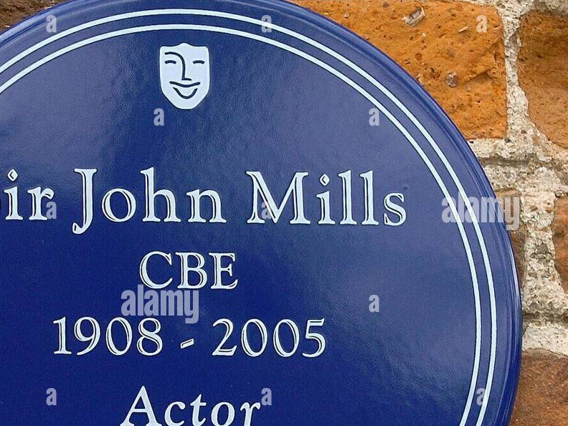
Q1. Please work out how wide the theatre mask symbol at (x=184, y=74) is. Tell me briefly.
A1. 2.7 centimeters wide.

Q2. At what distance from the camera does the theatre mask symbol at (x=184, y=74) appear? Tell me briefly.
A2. Maybe 83.7 centimeters.

